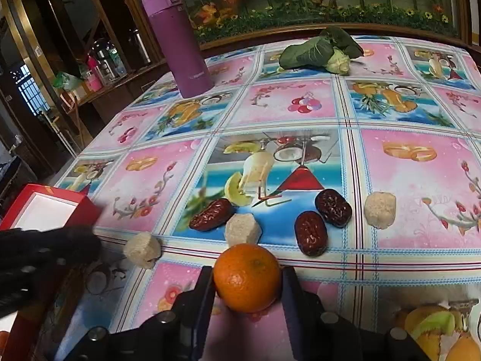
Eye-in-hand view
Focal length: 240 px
> Can you measure the purple flask at (x=177, y=40) to the orange at (x=247, y=282)?
38.1 cm
> Which one is farther, camera-wise: the purple flask or the orange?
The purple flask
> Planning a pinch grasp on the orange: how wide is it?
3.3 cm
> how far away is the leafy green vegetable from the camera in this shot
28.5 cm
